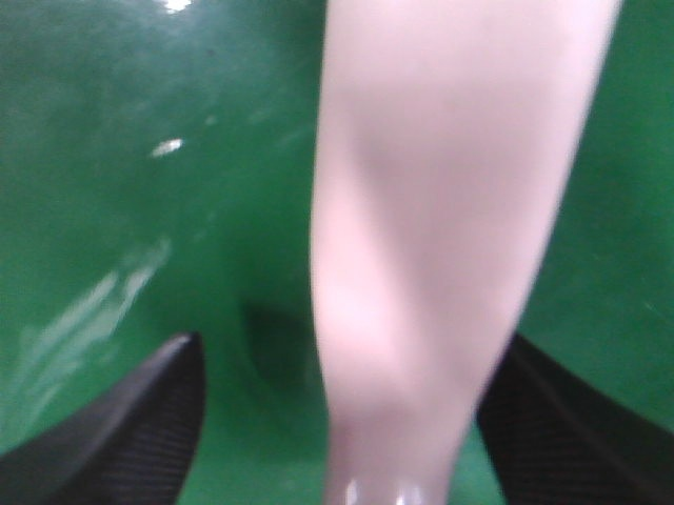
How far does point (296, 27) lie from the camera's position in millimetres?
125

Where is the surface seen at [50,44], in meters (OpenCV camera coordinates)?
(-0.069, -0.045, 0.126)

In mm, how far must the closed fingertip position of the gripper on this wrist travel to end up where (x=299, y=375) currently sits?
51

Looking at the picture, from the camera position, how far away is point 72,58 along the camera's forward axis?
5.00 inches

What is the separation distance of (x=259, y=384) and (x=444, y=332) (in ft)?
0.31

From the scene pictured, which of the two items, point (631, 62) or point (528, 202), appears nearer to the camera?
point (528, 202)

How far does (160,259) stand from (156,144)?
3.4 cm

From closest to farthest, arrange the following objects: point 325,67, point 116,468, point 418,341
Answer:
1. point 116,468
2. point 418,341
3. point 325,67

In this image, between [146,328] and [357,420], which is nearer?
[357,420]

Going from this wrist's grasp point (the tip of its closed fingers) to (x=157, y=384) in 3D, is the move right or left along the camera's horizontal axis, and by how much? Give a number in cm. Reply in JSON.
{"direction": "left", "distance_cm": 3.3}

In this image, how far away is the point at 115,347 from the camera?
0.16 metres

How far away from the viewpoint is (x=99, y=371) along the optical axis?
0.17 meters

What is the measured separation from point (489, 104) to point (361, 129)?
20 millimetres

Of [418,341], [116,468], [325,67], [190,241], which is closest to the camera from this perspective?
[116,468]

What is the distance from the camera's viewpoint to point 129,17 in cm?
12.3

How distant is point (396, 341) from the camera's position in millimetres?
92

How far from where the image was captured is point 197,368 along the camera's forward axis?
11.6 centimetres

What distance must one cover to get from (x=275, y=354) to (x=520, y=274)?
9.5 centimetres

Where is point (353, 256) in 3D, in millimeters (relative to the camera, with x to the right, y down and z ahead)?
(3, 4, 92)

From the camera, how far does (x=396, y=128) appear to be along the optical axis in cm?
8.0

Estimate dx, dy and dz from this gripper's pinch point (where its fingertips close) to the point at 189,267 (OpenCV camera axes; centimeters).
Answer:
(-4.4, -2.0, 3.1)

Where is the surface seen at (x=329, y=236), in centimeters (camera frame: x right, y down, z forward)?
(-0.2, 0.0, 9.8)

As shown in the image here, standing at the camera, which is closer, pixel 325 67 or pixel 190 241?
pixel 325 67

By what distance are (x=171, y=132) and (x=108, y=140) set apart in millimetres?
16

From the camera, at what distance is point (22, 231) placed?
0.478 ft

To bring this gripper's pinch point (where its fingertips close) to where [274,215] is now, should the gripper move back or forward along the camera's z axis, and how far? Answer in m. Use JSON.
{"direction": "forward", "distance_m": 0.024}

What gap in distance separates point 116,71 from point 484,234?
0.323 feet
